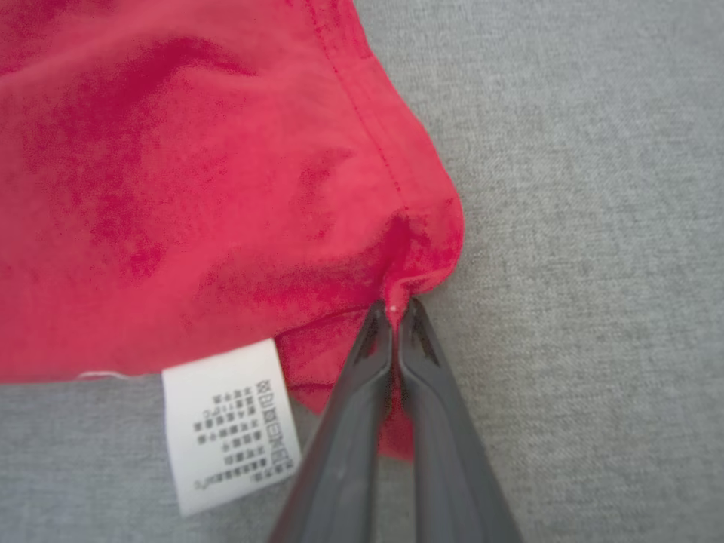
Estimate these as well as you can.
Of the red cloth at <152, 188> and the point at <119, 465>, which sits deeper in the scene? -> red cloth at <152, 188>
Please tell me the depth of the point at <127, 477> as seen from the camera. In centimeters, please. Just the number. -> 10.0
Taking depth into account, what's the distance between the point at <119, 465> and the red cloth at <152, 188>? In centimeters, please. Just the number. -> 8.5
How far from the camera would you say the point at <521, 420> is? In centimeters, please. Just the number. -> 8.5
